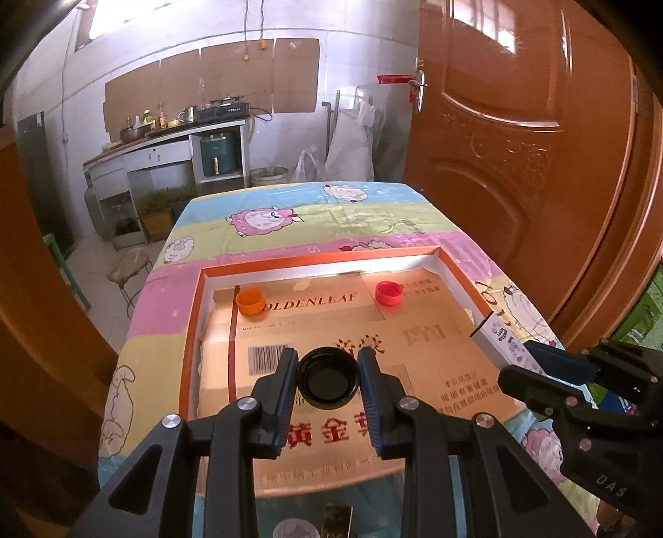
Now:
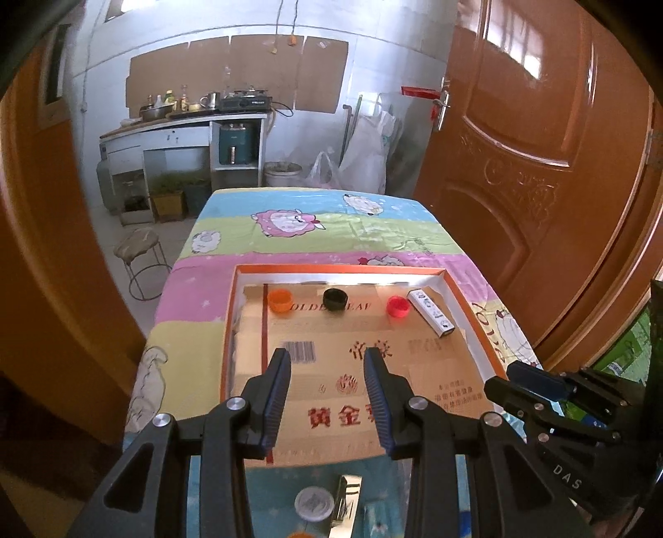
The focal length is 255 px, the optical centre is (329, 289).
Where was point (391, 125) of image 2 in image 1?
[371, 114]
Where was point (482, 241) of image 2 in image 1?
[479, 219]
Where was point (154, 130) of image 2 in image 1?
[135, 150]
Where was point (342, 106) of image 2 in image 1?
[321, 104]
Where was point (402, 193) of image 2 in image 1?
[391, 180]
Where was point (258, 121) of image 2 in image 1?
[237, 128]
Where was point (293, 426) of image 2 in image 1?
hidden
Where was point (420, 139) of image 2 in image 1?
[403, 124]
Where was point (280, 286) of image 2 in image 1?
[251, 285]
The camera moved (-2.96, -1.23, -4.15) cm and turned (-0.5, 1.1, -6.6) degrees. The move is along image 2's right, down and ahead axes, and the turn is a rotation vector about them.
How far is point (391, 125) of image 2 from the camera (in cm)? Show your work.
Match in image 1: (371, 114)
Lens distortion: too large to triangulate
Depth by eye ≈ 118.5 cm
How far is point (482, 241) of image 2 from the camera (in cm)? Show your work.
Match in image 1: (479, 219)
Lens distortion: too large to triangulate
Depth by eye ≈ 69.7 cm
